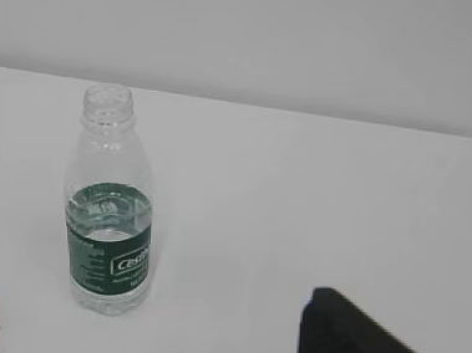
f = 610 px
Question: Robot, how far forward along the gripper's axis is the bottle from your fingertips in mm? A rough figure will do. Say it as you would aloud.
Answer: Two hundred forty-seven millimetres.

Question: Left or right of the gripper: the bottle?
Answer: Left.

